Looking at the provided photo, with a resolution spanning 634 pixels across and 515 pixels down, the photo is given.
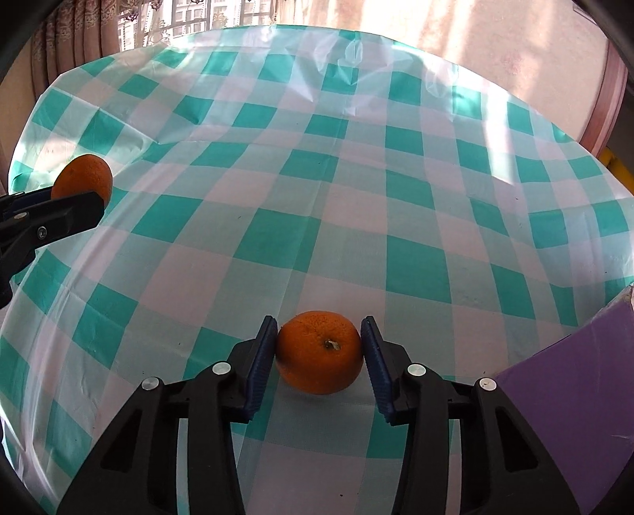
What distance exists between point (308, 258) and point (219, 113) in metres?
0.309

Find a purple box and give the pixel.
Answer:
(567, 392)

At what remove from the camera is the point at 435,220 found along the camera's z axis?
8.81 inches

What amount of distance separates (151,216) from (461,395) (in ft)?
0.848

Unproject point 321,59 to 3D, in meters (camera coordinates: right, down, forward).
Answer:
(0.005, -0.336, 0.300)

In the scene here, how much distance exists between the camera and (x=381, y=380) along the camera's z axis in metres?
0.078

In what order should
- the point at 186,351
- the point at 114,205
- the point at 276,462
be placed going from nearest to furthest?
the point at 276,462 < the point at 186,351 < the point at 114,205

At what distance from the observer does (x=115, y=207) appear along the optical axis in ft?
0.634

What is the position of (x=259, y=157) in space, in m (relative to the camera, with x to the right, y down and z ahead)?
(-0.068, -0.121, 0.257)

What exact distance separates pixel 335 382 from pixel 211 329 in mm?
84

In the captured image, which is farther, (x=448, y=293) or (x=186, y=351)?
(x=448, y=293)

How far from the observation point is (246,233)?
18.7 cm

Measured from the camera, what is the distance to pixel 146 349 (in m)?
0.122

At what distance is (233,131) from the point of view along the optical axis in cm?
29.7

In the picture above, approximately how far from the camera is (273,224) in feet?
0.642

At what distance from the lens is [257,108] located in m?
0.318

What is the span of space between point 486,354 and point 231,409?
17.4 cm

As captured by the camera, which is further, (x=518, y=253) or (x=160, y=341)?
(x=518, y=253)
